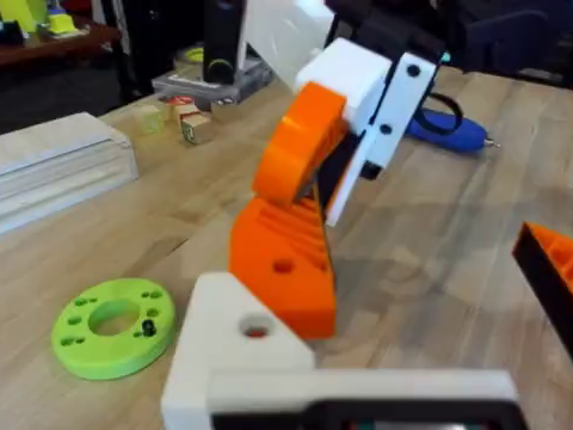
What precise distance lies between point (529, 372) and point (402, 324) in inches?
3.95

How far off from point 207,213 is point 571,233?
0.40 m

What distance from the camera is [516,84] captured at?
83.2 cm

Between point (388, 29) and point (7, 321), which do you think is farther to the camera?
point (7, 321)

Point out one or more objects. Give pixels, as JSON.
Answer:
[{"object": "screwdriver", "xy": [444, 124]}]

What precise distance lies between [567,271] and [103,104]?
3128 mm

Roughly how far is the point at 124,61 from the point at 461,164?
2560 millimetres

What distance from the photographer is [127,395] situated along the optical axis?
1.025 feet

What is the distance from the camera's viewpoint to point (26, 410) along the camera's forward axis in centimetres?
30.6

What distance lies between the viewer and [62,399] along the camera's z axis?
311mm

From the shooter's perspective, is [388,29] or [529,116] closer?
[388,29]

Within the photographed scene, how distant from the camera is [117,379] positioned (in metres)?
0.32

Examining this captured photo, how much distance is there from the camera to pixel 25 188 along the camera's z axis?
0.48 m

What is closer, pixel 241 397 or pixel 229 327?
pixel 241 397

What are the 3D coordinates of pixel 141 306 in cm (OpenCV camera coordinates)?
(-11.4, 7.3, 35.3)

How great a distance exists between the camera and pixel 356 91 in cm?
19.1

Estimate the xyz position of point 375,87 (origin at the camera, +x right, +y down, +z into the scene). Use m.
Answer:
(0.043, -0.061, 0.208)

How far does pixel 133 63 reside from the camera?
2.62 m
